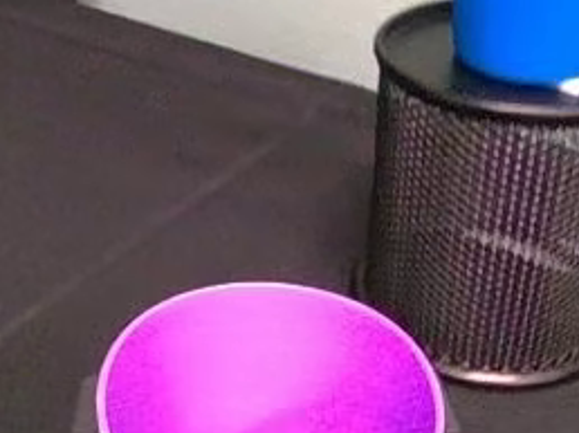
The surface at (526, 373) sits 29 cm from the camera.
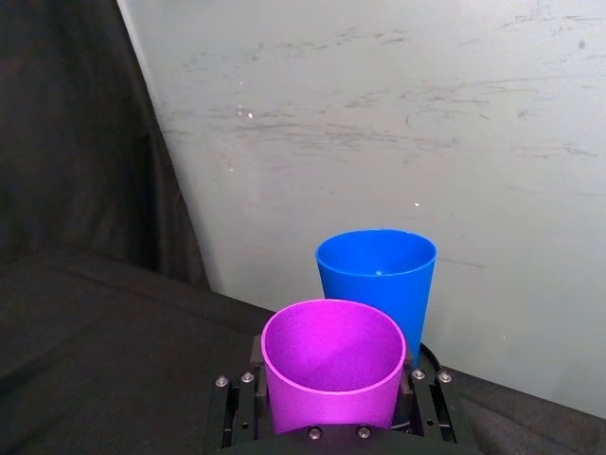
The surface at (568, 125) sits 43 cm from the camera.
